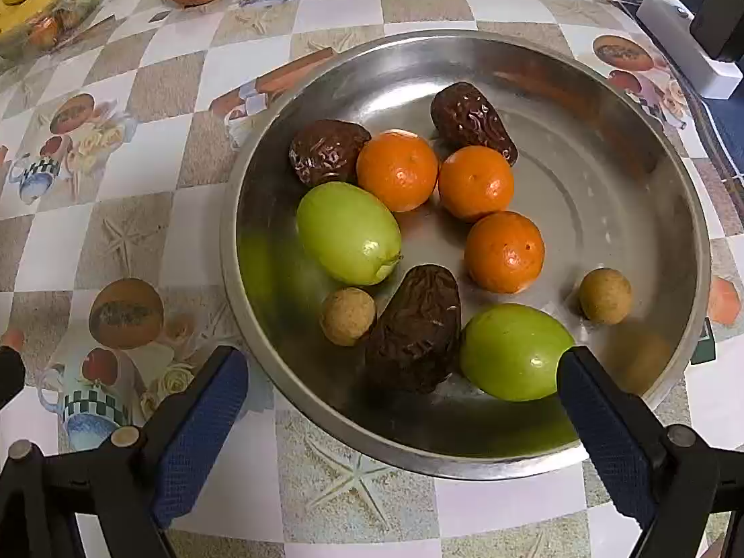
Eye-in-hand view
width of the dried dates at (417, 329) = 3.3 cm
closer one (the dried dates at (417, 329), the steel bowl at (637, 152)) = the dried dates
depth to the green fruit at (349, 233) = 16.7 cm
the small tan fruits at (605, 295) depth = 16.7 cm
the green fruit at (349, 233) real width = 5.1 cm
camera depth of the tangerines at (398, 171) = 18.4 cm
